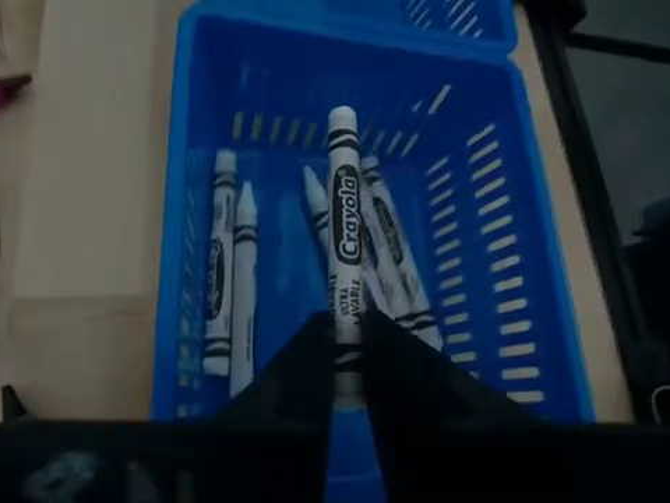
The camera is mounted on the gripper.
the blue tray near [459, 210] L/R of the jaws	right
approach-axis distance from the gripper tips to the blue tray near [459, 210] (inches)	2.7
